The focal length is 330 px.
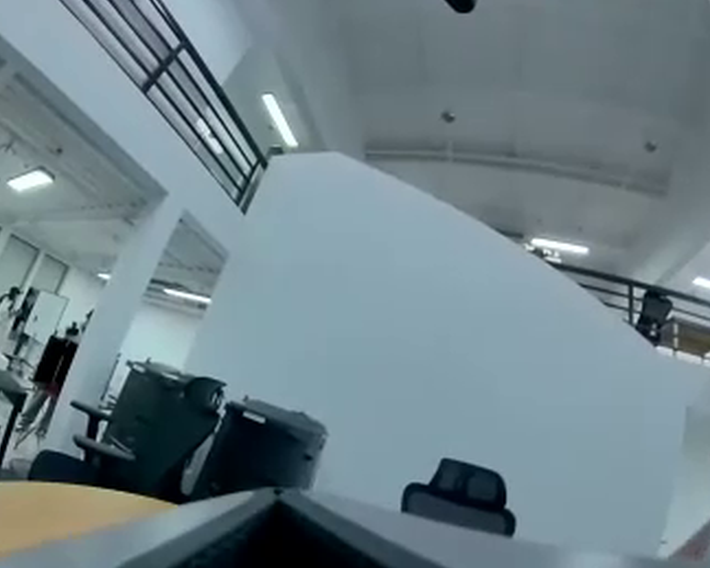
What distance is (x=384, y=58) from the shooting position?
14.375 feet

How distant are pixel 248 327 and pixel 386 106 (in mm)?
4291

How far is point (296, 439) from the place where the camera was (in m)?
1.51

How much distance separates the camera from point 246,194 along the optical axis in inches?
132.57

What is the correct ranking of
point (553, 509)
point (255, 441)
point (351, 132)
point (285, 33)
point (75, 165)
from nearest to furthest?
point (255, 441) → point (553, 509) → point (75, 165) → point (285, 33) → point (351, 132)

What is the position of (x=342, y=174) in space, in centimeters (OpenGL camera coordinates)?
(-9.2, 102.3, -307.3)

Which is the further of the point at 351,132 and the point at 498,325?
the point at 351,132

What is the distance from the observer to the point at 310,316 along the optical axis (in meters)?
2.48

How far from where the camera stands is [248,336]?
249.9 centimetres

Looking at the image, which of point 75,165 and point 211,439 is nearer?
point 211,439

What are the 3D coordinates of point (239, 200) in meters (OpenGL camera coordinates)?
(-1.168, 0.896, -3.291)

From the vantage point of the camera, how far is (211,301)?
2724 mm

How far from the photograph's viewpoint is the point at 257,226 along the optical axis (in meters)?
2.99

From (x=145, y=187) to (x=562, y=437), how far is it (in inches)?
133.17

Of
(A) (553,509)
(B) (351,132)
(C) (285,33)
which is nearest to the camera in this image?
(A) (553,509)

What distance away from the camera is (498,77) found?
4.27 metres

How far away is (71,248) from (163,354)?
2.27 meters

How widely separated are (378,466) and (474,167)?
5.05 metres

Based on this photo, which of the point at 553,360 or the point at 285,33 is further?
the point at 285,33

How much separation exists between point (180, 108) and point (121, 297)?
1.63 metres

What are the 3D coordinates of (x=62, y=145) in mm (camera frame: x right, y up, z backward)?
(-2381, 1287, -2064)

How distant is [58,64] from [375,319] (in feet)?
8.49

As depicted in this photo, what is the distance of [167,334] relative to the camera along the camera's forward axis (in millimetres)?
4316
